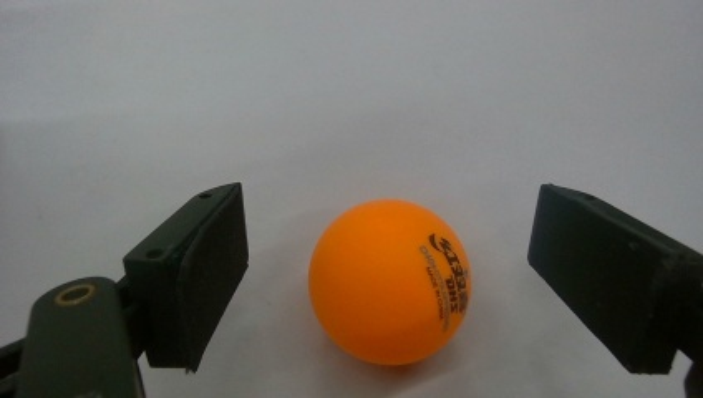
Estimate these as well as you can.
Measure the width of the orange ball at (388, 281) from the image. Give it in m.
0.037
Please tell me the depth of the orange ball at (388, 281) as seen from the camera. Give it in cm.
7.5
